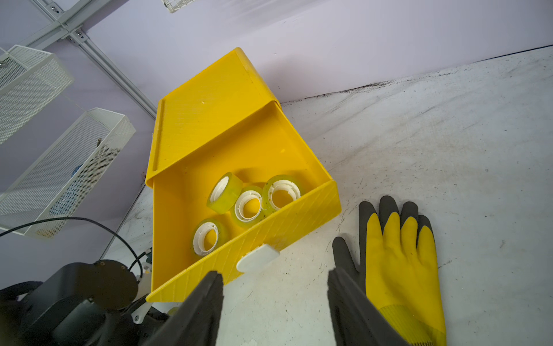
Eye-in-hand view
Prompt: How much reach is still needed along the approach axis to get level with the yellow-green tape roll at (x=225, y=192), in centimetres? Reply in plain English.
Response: Projected onto the approach axis, the distance from the fingertips to the yellow-green tape roll at (x=225, y=192) comes to 12.6 centimetres.

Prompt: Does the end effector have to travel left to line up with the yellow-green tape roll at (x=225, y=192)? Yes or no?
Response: yes

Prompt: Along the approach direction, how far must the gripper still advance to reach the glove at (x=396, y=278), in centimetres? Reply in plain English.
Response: The axial distance from the jaws to the glove at (x=396, y=278) is 10.3 centimetres.

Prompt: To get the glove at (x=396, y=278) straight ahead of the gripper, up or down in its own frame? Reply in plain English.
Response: To aim directly at the glove at (x=396, y=278), the end effector must shift, in its own frame, down.

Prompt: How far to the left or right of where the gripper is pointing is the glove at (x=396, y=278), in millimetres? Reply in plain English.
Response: Measured left/right from the fingertips, the glove at (x=396, y=278) sits 157 millimetres to the right.

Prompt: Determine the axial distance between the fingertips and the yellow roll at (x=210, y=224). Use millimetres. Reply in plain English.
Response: The yellow roll at (x=210, y=224) lies ahead of the gripper tips, along the gripper axis, by 119 millimetres.

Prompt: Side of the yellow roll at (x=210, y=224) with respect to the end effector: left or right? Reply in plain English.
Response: To center on the yellow roll at (x=210, y=224), the arm must translate left.

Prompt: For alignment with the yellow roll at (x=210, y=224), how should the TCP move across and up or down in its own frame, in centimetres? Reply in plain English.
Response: In the gripper frame, pointing the fingers straight at the yellow roll at (x=210, y=224) calls for a shift of 7.7 centimetres to the left and 7.2 centimetres down.

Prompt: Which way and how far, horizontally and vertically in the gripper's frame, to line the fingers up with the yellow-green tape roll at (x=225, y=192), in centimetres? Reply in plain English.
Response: To line the gripper up with the yellow-green tape roll at (x=225, y=192) in its own frame, it should move 5.7 centimetres to the left and 3.5 centimetres down.

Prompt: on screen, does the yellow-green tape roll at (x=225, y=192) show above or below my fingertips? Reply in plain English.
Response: The yellow-green tape roll at (x=225, y=192) appears above the fingertips in the frame.

